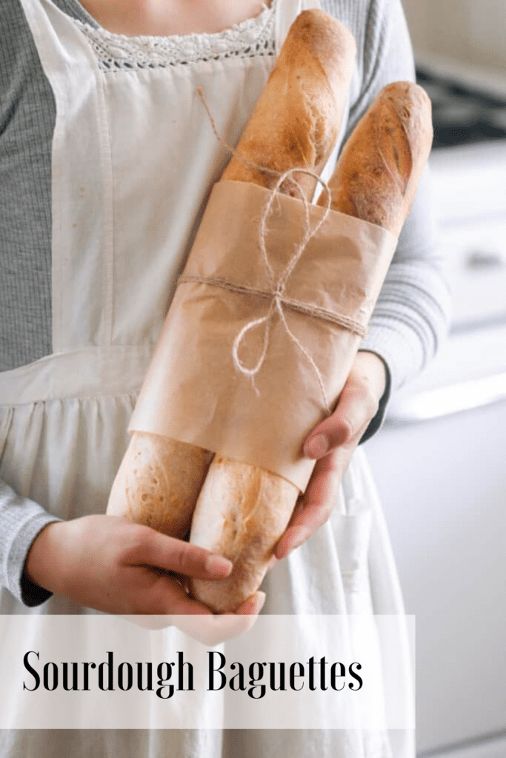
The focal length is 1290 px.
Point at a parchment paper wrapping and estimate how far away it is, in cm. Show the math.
Pixel: (221, 313)
Edges: (207, 447), (316, 206)
Apparent size = sqrt((316 - 207)^2 + (447 - 206)^2) = 265 px
Real size ≈ 18.5 cm
Depth = focal length * real size / apparent size = 1290 * 18.5 / 265 = 90.1 cm
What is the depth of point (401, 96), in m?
0.944
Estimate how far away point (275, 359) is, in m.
0.893
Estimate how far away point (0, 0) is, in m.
0.935
